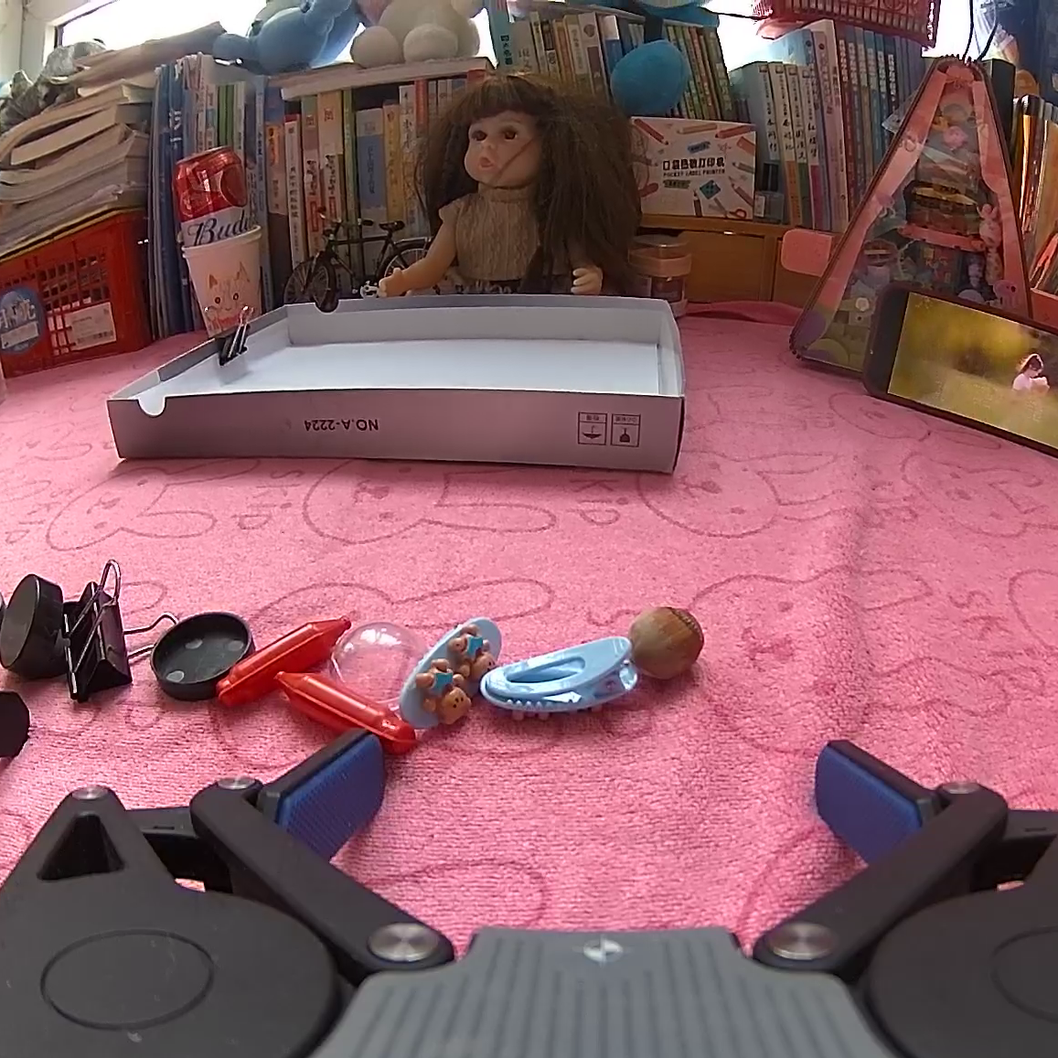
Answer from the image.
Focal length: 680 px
Operator: In this picture, how far from the camera is the phone located at x=1012, y=378? Tell me briefly.
Robot: Around 36.8 centimetres.
Operator: How distant is the wooden bead located at x=667, y=637 from the shallow grey box located at x=347, y=394? Tell me briefly.
Robot: I'd say 19.2 centimetres.
Operator: narrower than 3 centimetres, the blue hair clip located at x=591, y=675? Answer yes or no.
Robot: yes
